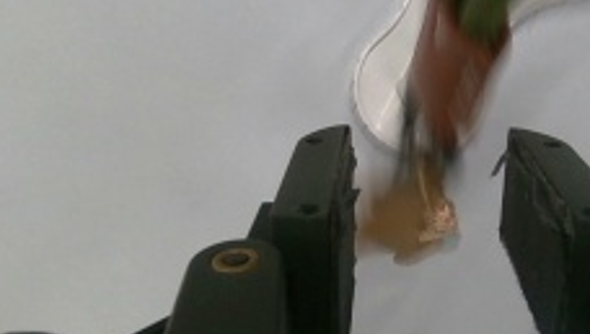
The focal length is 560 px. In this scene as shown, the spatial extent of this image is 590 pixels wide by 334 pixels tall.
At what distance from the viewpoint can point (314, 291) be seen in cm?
8.1

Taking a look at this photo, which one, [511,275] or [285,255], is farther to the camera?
[511,275]

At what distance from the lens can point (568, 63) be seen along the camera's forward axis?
0.24m

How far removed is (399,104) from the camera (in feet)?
0.77

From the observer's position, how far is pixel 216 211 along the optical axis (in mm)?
247

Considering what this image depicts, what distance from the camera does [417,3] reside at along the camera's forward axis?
0.809 feet

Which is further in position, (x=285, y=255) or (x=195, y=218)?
(x=195, y=218)

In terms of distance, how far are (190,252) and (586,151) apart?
181 mm

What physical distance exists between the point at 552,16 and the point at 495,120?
0.187 ft

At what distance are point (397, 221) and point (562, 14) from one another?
125 mm

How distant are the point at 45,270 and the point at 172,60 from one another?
10.1cm

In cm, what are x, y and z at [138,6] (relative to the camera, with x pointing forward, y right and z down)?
(25.8, -6.5, -6.9)

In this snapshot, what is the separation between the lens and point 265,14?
255mm

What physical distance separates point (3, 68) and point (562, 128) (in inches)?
9.56

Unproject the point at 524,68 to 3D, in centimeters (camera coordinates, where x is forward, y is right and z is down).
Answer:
(24.5, 10.5, -4.5)

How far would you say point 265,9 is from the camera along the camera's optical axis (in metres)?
0.26

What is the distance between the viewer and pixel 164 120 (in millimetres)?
253

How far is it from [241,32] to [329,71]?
42 mm

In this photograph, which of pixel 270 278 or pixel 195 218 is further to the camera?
pixel 195 218

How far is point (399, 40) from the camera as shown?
9.66 inches

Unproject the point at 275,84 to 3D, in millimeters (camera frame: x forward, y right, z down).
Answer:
(251, -7, -36)
